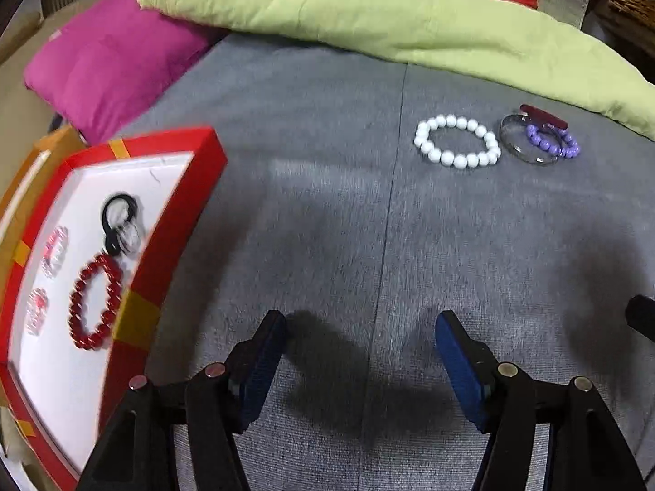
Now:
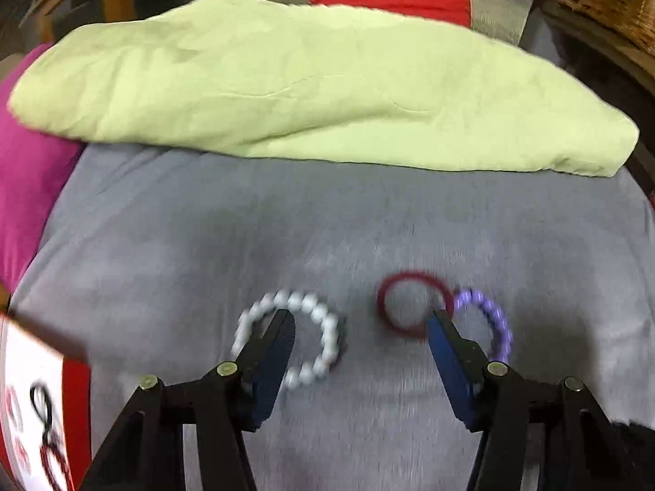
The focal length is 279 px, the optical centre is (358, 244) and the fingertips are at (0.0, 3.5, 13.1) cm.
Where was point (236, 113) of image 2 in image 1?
[395, 22]
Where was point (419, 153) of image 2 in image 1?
[519, 79]
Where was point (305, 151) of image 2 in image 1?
[441, 62]
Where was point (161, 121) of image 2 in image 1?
[327, 16]
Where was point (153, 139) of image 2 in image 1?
[311, 30]
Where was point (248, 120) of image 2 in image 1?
[404, 29]
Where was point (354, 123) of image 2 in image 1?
[474, 50]
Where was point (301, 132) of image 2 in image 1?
[438, 48]
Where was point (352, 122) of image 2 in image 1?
[473, 49]
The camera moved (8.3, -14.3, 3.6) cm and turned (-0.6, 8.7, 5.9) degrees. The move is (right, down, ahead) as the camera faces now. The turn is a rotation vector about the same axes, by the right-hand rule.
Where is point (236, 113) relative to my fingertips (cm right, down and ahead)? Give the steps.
Same point in image 1: (395, 22)
Lens distortion: too large to triangulate
Estimated depth ≈ 20.1 cm
Right of the camera ≈ -10.3 cm
Down from the camera ≈ -11.1 cm
From the fingertips = (right, down, depth) - fingertips = (-10.3, -11.1, 20.1) - (0.0, 3.5, 13.1) = (-10.3, -14.6, 7.0) cm
Would the fingertips close on that exact spot? no
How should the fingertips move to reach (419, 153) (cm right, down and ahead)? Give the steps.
Same point in image 1: (519, 79)
Lens distortion: too large to triangulate
Estimated depth ≈ 24.9 cm
Right of the camera ≈ 5.7 cm
Down from the camera ≈ -8.6 cm
From the fingertips = (right, down, depth) - fingertips = (5.7, -8.6, 24.9) - (0.0, 3.5, 13.1) = (5.7, -12.1, 11.8) cm
Would the fingertips close on that exact spot? no
